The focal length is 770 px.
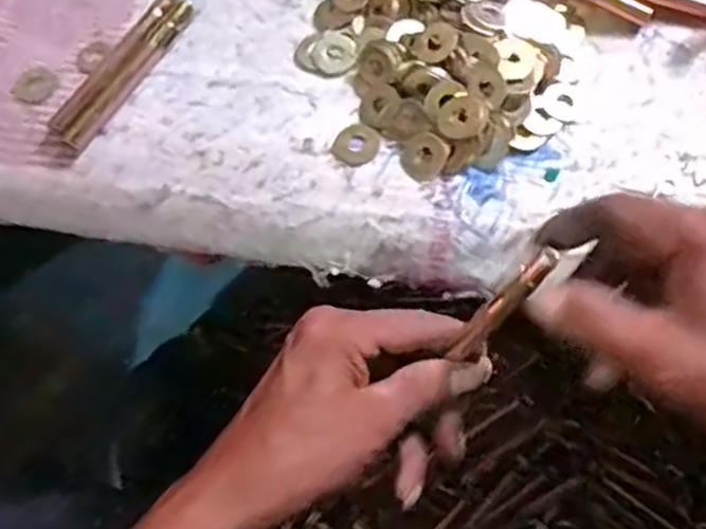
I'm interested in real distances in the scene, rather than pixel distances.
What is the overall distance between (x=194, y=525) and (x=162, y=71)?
25.2 centimetres

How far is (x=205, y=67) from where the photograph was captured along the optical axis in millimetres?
459

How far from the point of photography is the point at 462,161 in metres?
0.405

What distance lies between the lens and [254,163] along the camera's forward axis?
43.1 centimetres

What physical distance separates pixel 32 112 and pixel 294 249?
167 mm

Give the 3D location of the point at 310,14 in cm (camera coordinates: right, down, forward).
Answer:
(-2.3, -15.0, 45.9)

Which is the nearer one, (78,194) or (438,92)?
(438,92)

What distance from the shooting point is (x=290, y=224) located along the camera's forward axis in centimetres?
42.3

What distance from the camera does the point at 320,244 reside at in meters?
0.421

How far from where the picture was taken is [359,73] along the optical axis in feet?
1.418

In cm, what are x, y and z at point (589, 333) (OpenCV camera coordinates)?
(9.0, 2.6, 28.4)

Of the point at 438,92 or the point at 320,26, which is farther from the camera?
the point at 320,26

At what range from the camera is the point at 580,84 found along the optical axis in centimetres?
41.4

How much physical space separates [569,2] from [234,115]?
20.2cm

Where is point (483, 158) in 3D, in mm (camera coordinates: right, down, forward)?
(71, -58, 404)

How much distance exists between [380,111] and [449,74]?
4.4 centimetres

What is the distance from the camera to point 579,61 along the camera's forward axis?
416 mm

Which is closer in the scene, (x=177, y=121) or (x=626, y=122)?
(x=626, y=122)

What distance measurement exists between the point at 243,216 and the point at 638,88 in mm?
230

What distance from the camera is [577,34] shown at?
42.2cm

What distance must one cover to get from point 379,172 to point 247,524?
182 mm
